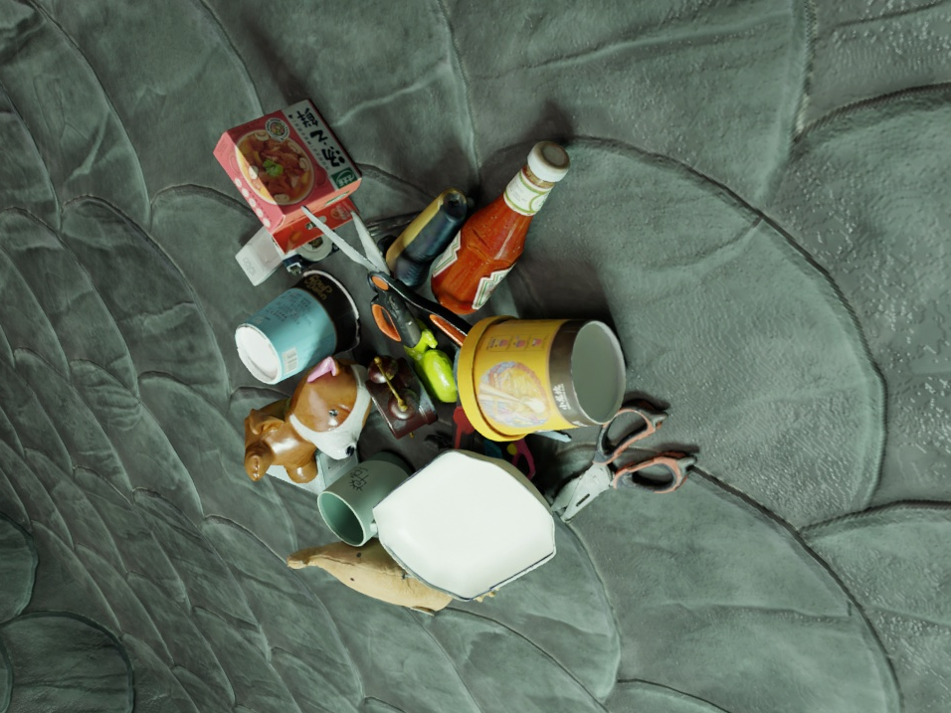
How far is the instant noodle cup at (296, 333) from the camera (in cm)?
107.9
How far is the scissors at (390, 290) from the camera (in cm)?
87.9
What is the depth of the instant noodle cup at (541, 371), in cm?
83.0
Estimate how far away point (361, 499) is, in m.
1.108
